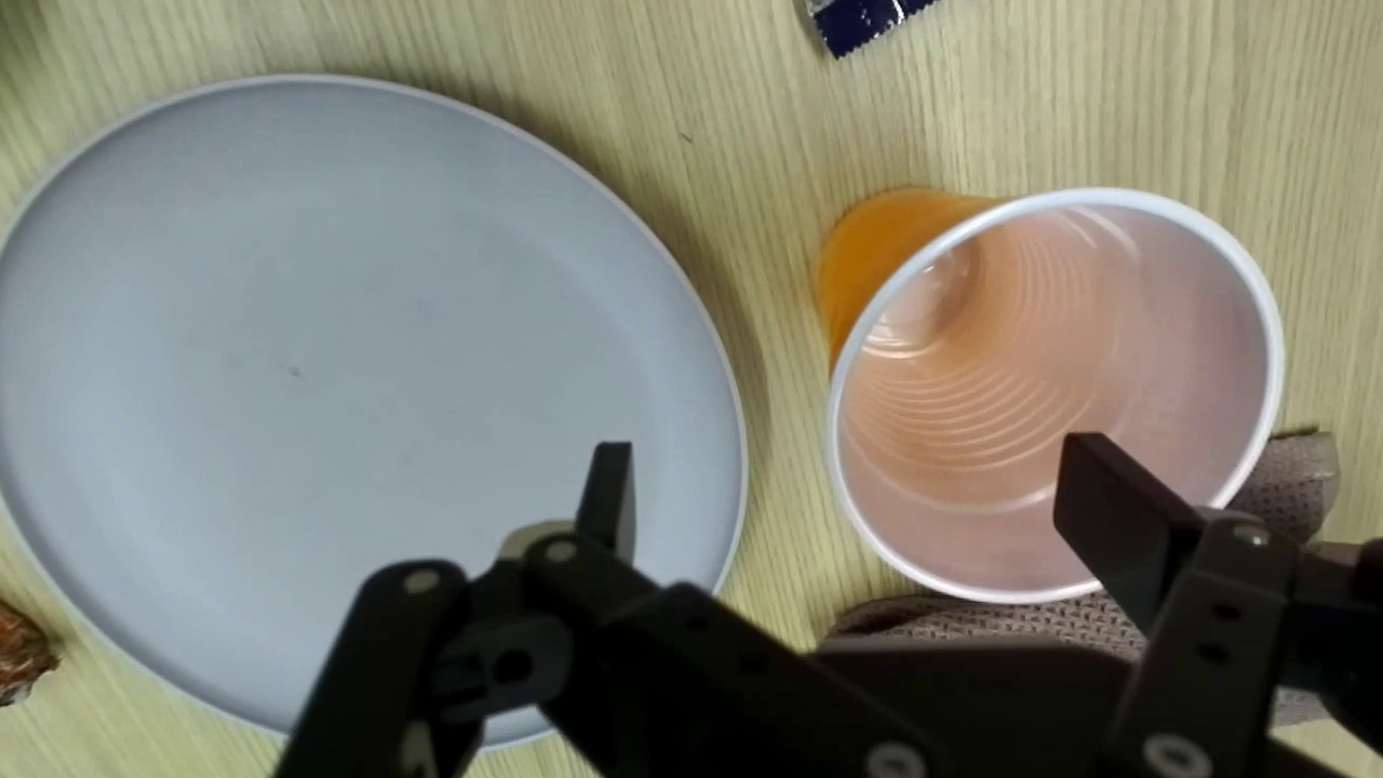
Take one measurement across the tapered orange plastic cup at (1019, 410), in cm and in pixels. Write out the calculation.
Actual size ≈ 9.4 cm
Edge pixels: (851, 521), (1251, 258)
Size in pixels = √((1251 - 851)² + (521 - 258)²) = 479 px
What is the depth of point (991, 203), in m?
0.158
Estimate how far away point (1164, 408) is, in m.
0.191
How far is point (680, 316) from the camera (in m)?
0.271
